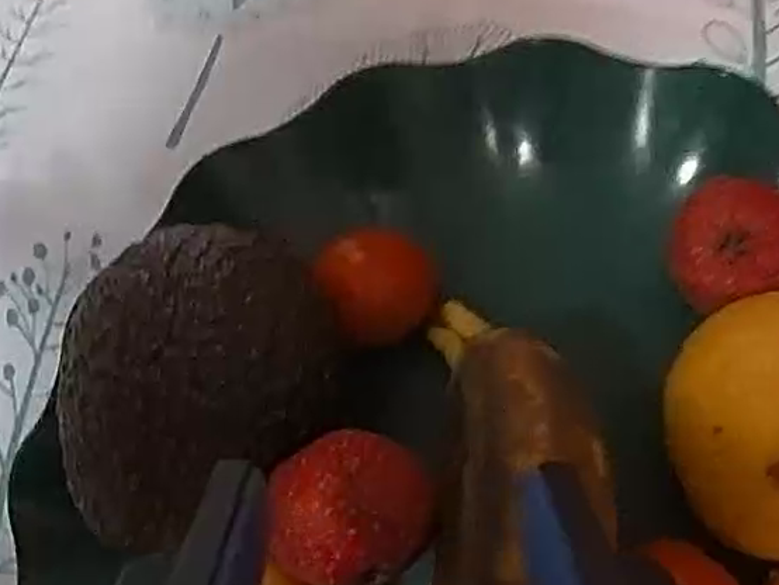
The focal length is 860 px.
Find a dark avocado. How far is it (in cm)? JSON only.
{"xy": [198, 349], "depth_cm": 16.1}
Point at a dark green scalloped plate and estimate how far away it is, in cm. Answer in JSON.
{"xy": [543, 165], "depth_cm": 21.3}
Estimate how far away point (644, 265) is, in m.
0.20
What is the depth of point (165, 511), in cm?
15.9
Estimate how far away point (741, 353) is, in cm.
15.3
